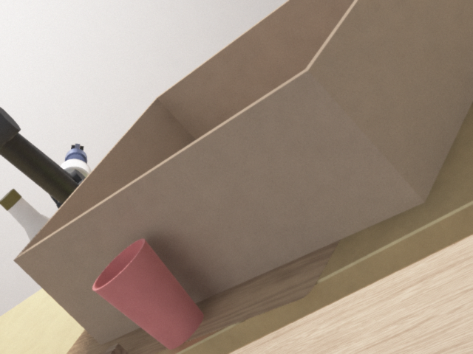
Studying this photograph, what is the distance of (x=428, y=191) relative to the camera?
3.010 feet

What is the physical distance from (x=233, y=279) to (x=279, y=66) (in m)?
0.407

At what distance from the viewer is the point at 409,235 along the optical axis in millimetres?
879

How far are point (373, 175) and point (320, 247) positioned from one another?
12.9 centimetres

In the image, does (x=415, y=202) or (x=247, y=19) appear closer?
(x=415, y=202)

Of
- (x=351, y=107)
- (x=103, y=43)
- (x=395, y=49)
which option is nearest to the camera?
(x=351, y=107)

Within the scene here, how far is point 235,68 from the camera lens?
4.714 ft

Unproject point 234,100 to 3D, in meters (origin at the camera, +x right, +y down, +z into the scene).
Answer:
(-0.003, -0.118, 1.479)

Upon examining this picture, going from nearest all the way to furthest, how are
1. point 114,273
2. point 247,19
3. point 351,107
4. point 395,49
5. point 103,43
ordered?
point 351,107 < point 395,49 < point 114,273 < point 103,43 < point 247,19

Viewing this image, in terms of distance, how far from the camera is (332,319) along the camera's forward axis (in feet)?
10.160

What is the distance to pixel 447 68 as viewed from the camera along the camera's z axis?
1015 millimetres

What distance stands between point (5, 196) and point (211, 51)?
3701mm

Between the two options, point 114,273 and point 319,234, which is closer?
point 319,234

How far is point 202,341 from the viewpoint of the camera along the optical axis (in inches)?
41.55

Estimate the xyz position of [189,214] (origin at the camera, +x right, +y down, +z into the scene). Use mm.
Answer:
(-52, 42, 1072)

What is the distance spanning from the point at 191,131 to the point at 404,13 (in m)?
0.623

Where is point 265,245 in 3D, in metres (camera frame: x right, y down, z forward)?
(0.032, 0.075, 1.048)

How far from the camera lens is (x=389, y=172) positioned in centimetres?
90.4

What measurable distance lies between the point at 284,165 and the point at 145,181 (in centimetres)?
18.7

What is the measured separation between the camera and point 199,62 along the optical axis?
4984mm

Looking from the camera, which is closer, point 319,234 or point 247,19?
point 319,234

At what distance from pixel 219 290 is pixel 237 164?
209mm

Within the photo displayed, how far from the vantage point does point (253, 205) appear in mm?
1016
